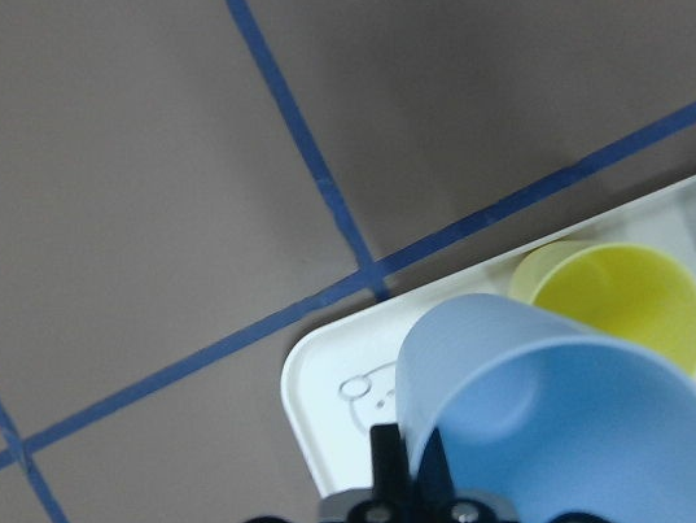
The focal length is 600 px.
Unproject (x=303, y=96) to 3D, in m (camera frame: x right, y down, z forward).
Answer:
(-0.023, -0.088, 0.318)

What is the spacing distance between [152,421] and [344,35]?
241 mm

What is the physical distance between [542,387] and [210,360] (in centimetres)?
19.6

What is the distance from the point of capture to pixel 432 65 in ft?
1.019

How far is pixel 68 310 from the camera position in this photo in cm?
34.5

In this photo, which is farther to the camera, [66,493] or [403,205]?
[66,493]

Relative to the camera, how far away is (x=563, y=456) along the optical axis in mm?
194

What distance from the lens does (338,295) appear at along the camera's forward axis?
0.333 metres

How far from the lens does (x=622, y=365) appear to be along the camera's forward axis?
174 millimetres

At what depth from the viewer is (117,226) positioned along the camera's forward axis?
1.100 ft

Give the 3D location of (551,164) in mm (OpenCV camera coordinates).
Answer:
(107, -51, 315)

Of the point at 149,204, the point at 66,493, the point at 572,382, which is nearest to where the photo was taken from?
the point at 572,382

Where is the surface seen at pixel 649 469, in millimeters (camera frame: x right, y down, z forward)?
(82, 57, 164)

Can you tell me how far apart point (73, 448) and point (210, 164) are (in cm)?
18.7

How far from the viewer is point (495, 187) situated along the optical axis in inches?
12.53

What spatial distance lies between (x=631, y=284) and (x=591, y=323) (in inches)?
1.46

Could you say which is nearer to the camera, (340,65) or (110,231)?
(340,65)

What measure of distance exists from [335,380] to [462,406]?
124 millimetres

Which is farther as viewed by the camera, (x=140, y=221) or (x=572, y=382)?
(x=140, y=221)

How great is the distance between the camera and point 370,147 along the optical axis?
1.048 feet

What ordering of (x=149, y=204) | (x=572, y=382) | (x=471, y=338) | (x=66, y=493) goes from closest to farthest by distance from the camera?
(x=471, y=338)
(x=572, y=382)
(x=149, y=204)
(x=66, y=493)

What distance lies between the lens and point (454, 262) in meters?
0.326

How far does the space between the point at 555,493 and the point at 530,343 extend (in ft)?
0.241
